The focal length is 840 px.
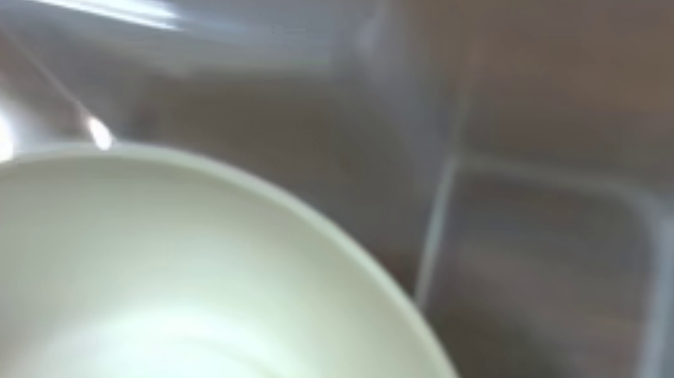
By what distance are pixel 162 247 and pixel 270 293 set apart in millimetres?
32

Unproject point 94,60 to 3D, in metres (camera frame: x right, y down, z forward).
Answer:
(-0.073, -0.039, 0.280)

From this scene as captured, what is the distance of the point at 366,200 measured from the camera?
254mm

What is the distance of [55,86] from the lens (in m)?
0.281

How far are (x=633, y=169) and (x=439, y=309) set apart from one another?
0.071m

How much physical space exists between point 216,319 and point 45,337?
4.9 centimetres

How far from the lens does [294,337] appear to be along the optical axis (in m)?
0.219

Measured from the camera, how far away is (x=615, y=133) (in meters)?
0.244

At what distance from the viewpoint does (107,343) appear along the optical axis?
24.4 cm

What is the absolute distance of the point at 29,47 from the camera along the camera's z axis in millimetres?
286

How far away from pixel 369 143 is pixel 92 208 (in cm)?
8.0

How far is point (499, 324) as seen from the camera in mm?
238

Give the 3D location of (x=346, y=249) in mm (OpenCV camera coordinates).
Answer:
(3, 14, 190)

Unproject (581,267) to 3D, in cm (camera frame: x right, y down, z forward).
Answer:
(7.1, 2.3, 23.6)

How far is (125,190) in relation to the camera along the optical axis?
0.713 feet

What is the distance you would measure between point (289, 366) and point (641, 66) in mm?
137

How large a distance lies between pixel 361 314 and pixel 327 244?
0.018 metres

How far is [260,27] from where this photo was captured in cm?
27.2
